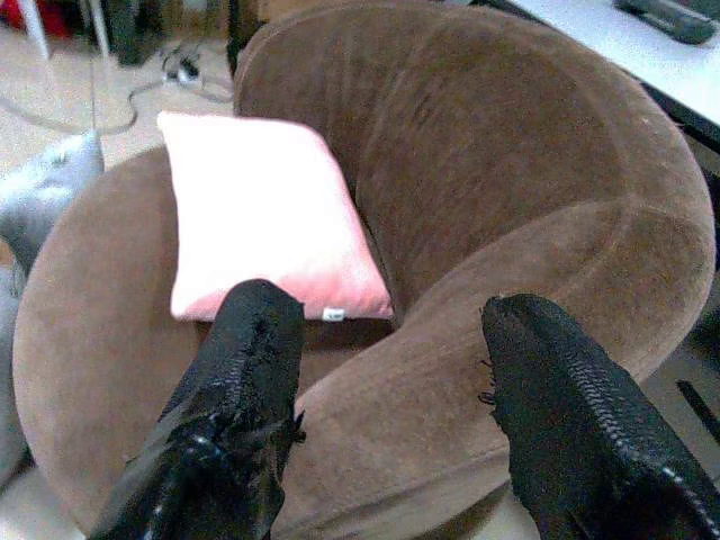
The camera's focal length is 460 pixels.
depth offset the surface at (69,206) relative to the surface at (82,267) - 8.9 centimetres.
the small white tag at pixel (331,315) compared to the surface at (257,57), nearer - The small white tag at pixel (331,315).
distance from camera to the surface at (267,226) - 54.6 centimetres.
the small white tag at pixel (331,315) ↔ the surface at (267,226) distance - 13.4 centimetres.
